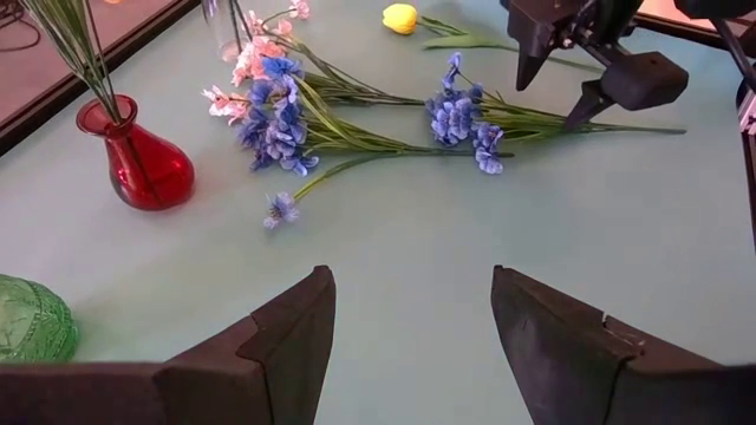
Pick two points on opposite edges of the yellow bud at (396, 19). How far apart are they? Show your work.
Real span ≈ 4.5 cm
Endpoints: (383, 19), (416, 19)
Span in pixels = 416 − 383 = 33 px
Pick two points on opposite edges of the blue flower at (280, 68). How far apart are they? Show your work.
Real span ≈ 3.1 cm
Endpoints: (264, 68), (299, 68)
Span in pixels = 299 − 264 = 35 px
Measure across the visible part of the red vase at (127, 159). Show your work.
Real span ≈ 5.3 cm
Endpoints: (109, 177), (154, 135)
Span in pixels = √((154 − 109)² + (177 − 135)²) = 62 px
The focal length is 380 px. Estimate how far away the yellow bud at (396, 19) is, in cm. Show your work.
Distance = focal length × real span ÷ span in pixels = 380 × 4.5 ÷ 33 = 51.8 cm
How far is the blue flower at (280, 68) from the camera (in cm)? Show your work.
Distance = focal length × real span ÷ span in pixels = 380 × 3.1 ÷ 35 = 33.7 cm
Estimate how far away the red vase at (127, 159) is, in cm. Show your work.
Distance = focal length × real span ÷ span in pixels = 380 × 5.3 ÷ 62 = 32.5 cm
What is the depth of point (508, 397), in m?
0.286
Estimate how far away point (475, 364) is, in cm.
29.8
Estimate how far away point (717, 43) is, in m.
0.526
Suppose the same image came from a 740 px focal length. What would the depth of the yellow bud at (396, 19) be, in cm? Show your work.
Distance = focal length × real span ÷ span in pixels = 740 × 4.5 ÷ 33 = 100.9 cm
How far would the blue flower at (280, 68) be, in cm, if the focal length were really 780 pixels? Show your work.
Distance = focal length × real span ÷ span in pixels = 780 × 3.1 ÷ 35 = 69.1 cm
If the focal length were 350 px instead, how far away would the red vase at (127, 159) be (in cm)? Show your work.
Distance = focal length × real span ÷ span in pixels = 350 × 5.3 ÷ 62 = 29.9 cm
